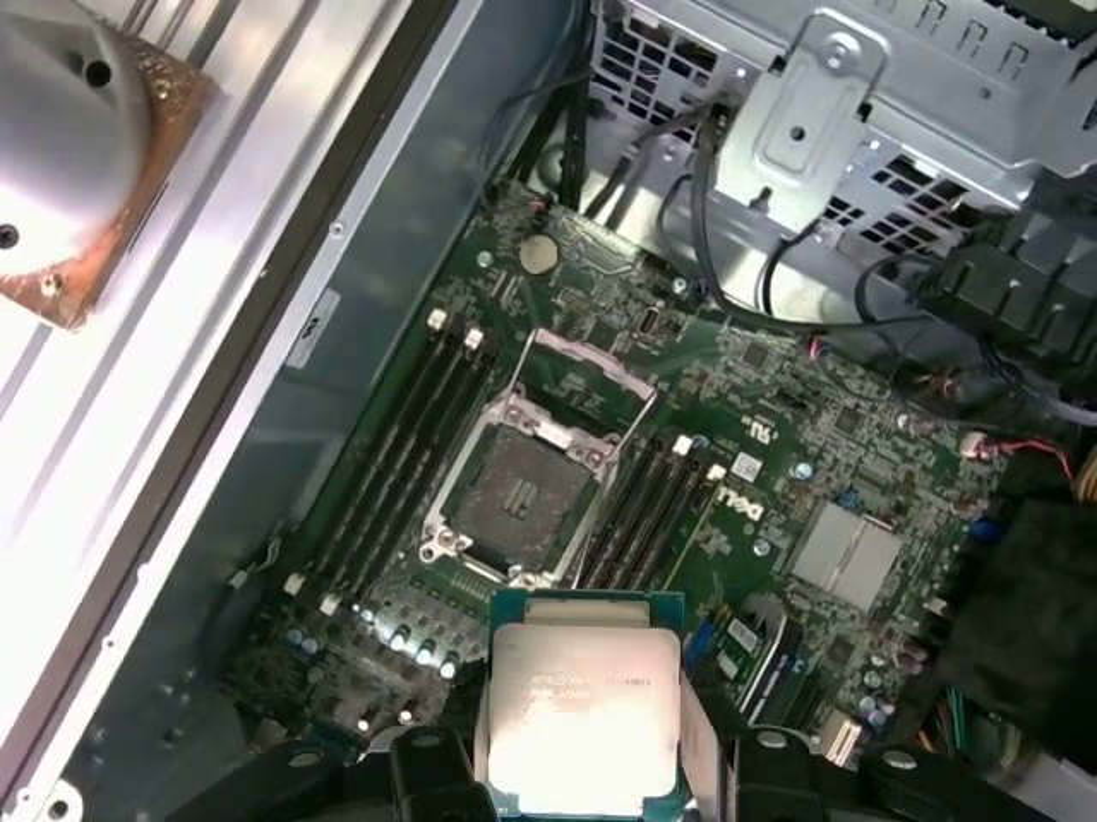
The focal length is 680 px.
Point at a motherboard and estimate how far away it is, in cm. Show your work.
Pixel: (573, 427)
Endpoints: (354, 433), (892, 711)
Size in pixels = √((892 − 354)² + (711 − 433)²) = 606 px
Real size ≈ 30.5 cm
Depth = focal length × real size ÷ size in pixels = 680 × 30.5 ÷ 606 = 34.2 cm
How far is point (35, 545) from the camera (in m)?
0.364
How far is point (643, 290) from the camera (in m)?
0.351
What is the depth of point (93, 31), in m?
0.342
